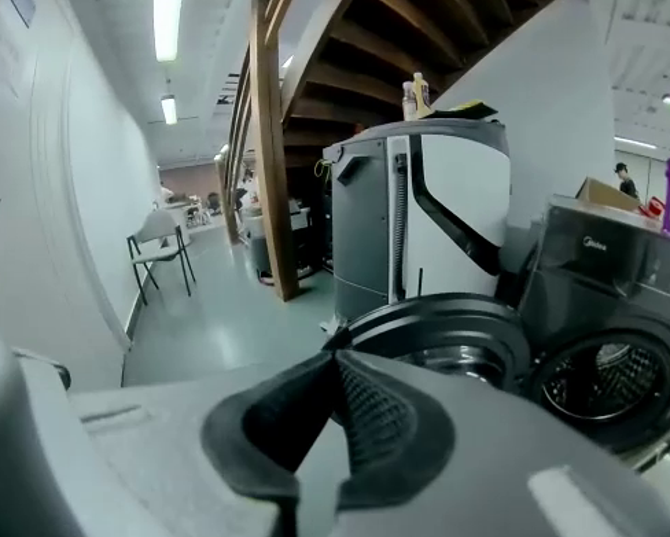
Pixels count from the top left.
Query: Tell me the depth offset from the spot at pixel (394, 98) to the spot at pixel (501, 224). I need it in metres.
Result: About -0.75 metres.
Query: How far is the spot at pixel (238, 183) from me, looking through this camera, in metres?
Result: About 2.20 metres.
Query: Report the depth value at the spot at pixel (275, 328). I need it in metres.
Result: About 1.32 metres.
